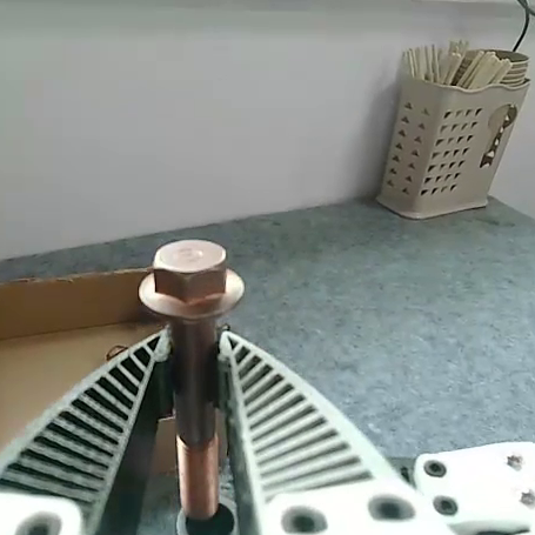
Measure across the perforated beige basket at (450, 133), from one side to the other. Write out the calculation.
Actual size ~ 12.3 cm
Edge pixels: (394, 132), (501, 156)
Size in the image = sqrt((501 - 394)**2 + (156 - 132)**2) = 110 px
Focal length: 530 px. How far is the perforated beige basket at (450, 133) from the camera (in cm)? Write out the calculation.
Depth = focal length * actual size / size in the image = 530 * 12.3 / 110 = 59.3 cm
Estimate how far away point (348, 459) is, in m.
0.088
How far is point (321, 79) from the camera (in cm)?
55.2
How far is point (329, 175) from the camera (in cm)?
63.4
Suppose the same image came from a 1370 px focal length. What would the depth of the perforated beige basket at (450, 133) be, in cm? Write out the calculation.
Depth = focal length * actual size / size in the image = 1370 * 12.3 / 110 = 153.2 cm
